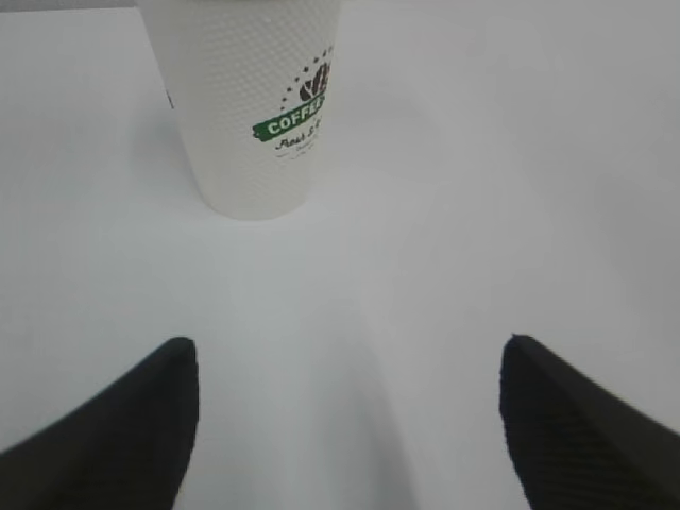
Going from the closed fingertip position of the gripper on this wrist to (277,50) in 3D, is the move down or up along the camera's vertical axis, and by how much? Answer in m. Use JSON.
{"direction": "up", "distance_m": 0.098}

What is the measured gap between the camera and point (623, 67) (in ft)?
1.29

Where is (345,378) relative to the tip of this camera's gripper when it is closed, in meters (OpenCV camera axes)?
(0.000, 0.022, 0.080)

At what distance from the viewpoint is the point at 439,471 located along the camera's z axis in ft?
0.58

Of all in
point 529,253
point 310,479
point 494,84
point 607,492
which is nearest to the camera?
point 607,492

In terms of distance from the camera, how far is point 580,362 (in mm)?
211

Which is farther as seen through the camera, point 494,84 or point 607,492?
point 494,84

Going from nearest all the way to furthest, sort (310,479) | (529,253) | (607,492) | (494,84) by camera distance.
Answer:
(607,492) → (310,479) → (529,253) → (494,84)

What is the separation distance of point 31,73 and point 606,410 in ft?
1.23

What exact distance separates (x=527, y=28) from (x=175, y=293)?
0.36m

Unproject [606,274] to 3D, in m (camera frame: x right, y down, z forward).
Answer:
(0.124, 0.017, 0.245)

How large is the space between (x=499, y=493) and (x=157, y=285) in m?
0.15

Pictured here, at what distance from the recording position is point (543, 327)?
0.729ft

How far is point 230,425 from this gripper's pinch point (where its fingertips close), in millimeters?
84

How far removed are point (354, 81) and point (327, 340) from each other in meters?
0.21

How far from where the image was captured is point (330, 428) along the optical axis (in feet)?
0.61

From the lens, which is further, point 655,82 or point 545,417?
point 655,82

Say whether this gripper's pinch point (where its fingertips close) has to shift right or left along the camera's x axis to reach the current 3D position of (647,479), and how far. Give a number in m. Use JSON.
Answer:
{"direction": "right", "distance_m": 0.036}

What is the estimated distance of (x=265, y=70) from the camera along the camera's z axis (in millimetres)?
190

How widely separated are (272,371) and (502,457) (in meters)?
0.09

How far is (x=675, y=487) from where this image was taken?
0.06 meters

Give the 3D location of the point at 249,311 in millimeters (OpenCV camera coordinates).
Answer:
(-38, 31, 220)

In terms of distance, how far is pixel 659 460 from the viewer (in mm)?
71

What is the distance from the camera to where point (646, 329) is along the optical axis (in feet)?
0.74

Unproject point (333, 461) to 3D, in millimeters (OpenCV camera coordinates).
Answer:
(-2, 76, 178)

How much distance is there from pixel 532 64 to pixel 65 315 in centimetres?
34.7

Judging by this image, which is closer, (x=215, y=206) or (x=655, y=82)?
(x=215, y=206)
